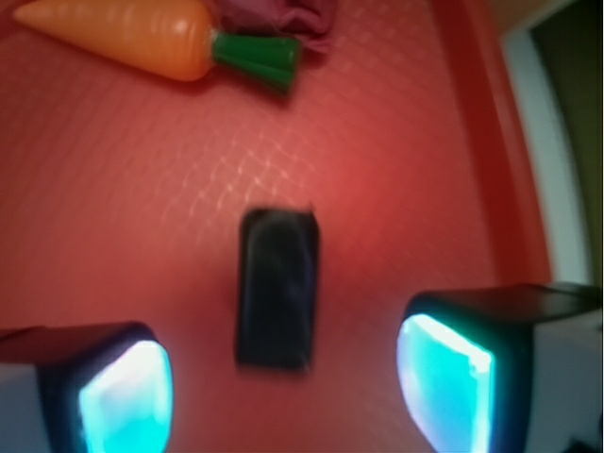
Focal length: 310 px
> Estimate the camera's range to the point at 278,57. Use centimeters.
10
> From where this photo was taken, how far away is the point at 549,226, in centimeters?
13
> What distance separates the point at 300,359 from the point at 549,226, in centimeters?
13
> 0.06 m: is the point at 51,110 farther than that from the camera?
yep
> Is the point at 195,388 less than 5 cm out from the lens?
nope
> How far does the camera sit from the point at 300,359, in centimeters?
9
